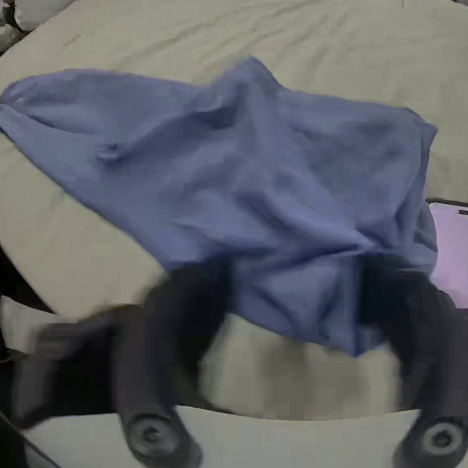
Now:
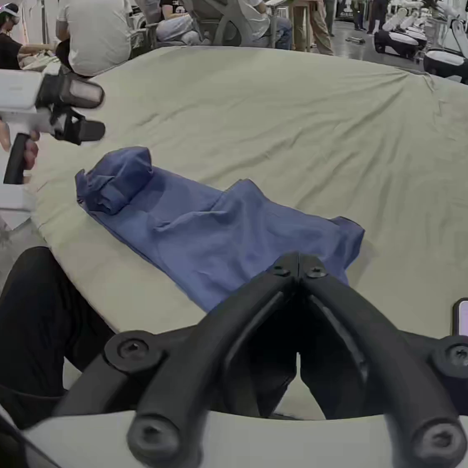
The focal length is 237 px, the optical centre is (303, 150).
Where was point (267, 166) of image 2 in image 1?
[174, 48]
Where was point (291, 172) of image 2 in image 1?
[200, 50]
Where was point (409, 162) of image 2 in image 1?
[356, 38]
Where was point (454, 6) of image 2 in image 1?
out of view
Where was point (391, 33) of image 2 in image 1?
out of view
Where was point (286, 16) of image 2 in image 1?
out of view
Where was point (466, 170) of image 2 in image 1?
[432, 54]
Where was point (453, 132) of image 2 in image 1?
[417, 22]
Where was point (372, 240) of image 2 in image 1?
hidden
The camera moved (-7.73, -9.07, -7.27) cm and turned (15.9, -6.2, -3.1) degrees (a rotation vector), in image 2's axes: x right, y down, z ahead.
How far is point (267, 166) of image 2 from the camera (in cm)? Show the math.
Same point in image 1: (174, 48)
Lens distortion: too large to triangulate
Depth by eye ≈ 39.2 cm
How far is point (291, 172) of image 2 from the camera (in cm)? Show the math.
Same point in image 1: (200, 50)
Lens distortion: too large to triangulate
Depth by eye ≈ 38.2 cm
